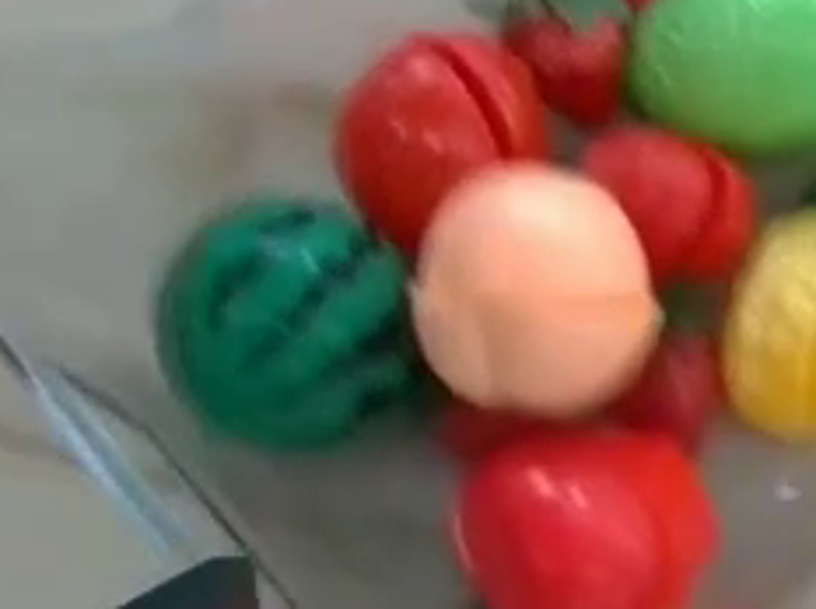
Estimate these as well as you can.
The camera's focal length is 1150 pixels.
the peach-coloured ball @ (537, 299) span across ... 5.0 cm
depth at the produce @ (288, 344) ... 24.7 cm
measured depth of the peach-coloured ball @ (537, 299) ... 23.0 cm
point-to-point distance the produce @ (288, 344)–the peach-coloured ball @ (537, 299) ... 5.7 cm
